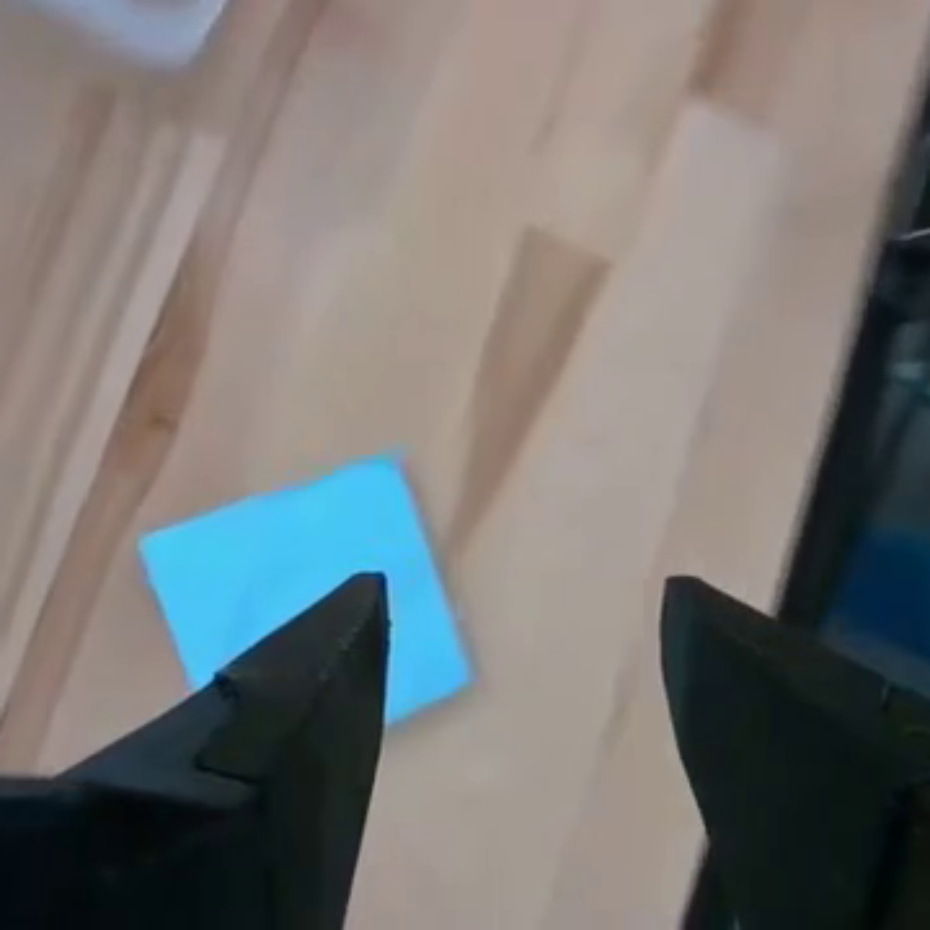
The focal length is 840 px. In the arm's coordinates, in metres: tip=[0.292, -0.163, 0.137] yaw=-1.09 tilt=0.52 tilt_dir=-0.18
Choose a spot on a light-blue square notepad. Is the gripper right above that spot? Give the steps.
Light-blue square notepad: at (241, 567)
Where the gripper would land: (335, 563)
Offset right in the image ≈ -0.027 m
Offset up in the image ≈ 0.000 m
Image right, in the arm's axes = (cos(yaw), sin(yaw)) = (cos(-1.09), sin(-1.09)) = (0.462, -0.887)
Image up, in the arm's axes = (-sin(yaw), cos(yaw)) = (0.887, 0.462)
Move = offset right · image right + offset up · image up = -0.027 · (0.462, -0.887) + 0.000 · (0.887, 0.462) = (-0.012, 0.024) m
Goal = tip + move = (0.292, -0.163) + (-0.012, 0.024) = (0.280, -0.139) m
Length of the move = √((-0.012)² + 0.024²) = 0.027 m
Lined up (within 0.02 m)? 0.027 ≥ 0.02, so no
